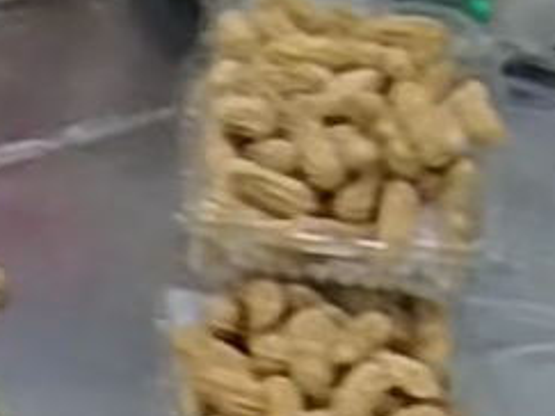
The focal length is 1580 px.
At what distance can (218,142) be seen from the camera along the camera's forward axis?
0.66m

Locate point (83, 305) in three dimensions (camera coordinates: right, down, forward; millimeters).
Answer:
(-90, 45, 730)

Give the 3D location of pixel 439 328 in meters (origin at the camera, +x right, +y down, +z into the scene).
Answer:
(0.067, 0.050, 0.659)

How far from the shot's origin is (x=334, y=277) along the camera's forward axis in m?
0.64

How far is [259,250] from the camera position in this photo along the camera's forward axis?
2.070 feet

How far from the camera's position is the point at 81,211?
2.595 feet

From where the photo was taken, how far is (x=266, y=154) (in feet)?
2.14

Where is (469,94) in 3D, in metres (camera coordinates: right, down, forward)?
(0.081, -0.048, 0.673)

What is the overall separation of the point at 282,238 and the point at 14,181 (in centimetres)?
21.7

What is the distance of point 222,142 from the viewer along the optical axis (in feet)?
2.16

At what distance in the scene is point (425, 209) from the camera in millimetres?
650

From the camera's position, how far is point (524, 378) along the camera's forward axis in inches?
28.82

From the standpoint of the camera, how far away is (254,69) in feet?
2.23
